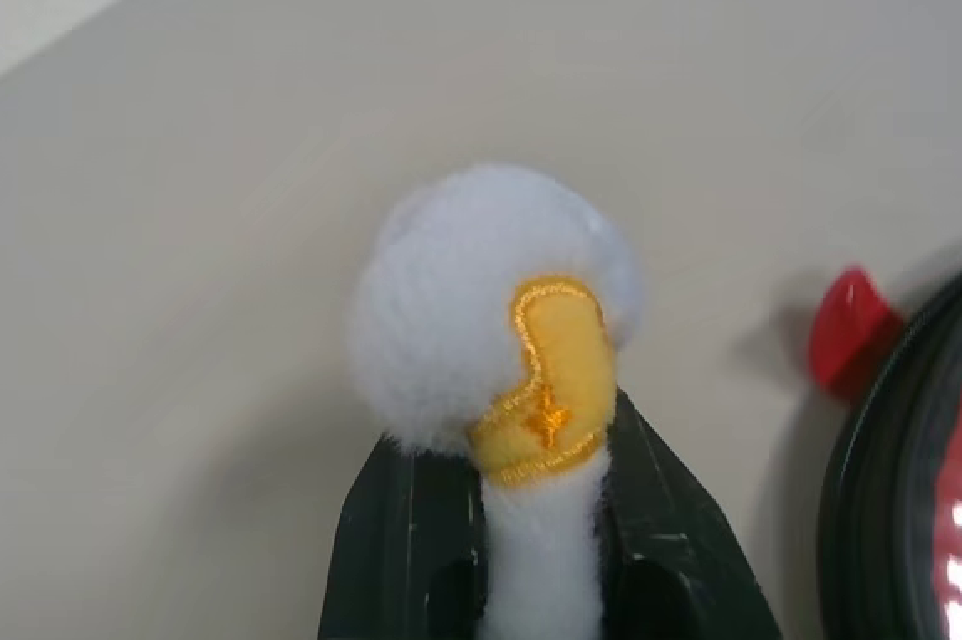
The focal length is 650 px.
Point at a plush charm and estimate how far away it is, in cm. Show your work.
Pixel: (498, 300)
Endpoints: (375, 413), (603, 440)
Apparent size = √((603 - 375)² + (440 - 413)²) = 230 px
Real size ≈ 2.4 cm
Depth = focal length × real size / apparent size = 650 × 2.4 / 230 = 6.8 cm
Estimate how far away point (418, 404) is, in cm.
6.7
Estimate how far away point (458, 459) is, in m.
0.071
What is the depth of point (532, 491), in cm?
6.5
